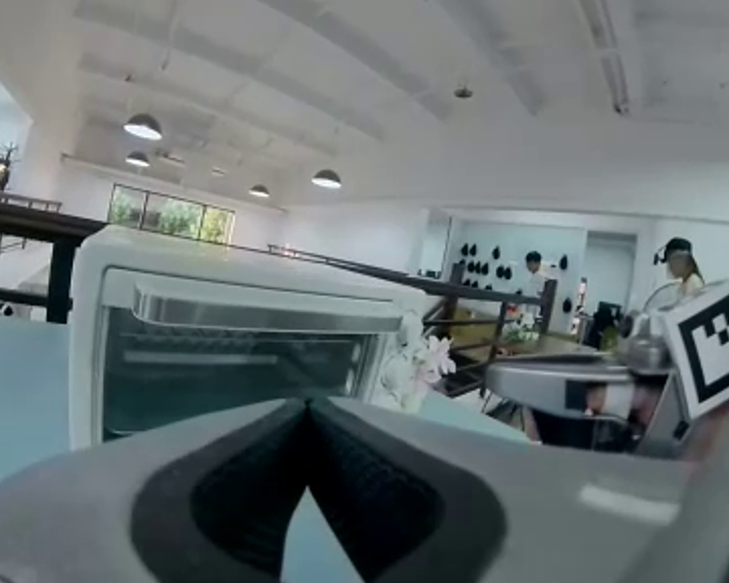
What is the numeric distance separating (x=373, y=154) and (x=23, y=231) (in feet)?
18.046

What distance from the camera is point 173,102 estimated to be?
3655 millimetres

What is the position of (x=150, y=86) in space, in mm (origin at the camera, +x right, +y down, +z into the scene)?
(-3123, -3078, 3221)

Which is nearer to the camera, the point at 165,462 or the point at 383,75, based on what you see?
the point at 165,462

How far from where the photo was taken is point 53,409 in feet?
0.925

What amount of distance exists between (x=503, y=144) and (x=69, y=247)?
4.774m

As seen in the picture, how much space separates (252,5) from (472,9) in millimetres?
2292

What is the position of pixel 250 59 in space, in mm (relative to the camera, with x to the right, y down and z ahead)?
(-1415, -3069, 3136)

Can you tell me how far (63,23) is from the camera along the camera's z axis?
66.73 inches

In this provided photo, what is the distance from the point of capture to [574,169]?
336.2 cm

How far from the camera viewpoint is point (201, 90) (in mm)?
3630

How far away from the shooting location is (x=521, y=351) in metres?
1.848

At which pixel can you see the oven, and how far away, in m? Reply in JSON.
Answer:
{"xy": [239, 351], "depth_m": 0.520}

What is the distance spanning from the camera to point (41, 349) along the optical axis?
0.386 metres

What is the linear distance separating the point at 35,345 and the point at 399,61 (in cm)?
422.4

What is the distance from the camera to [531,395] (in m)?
0.204

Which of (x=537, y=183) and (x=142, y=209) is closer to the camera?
(x=537, y=183)

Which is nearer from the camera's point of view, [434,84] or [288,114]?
[434,84]
